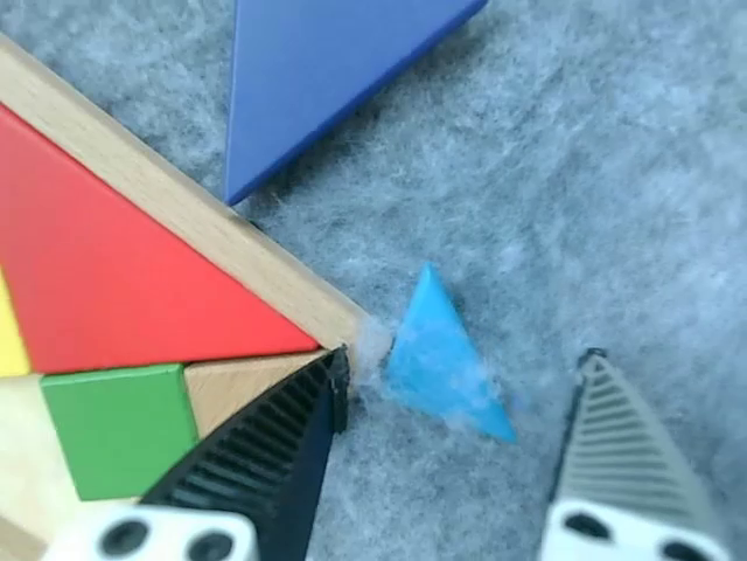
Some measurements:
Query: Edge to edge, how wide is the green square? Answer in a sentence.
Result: That'd be about 1.4 in.
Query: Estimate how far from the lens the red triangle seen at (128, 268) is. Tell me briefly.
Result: Around 4.6 in.
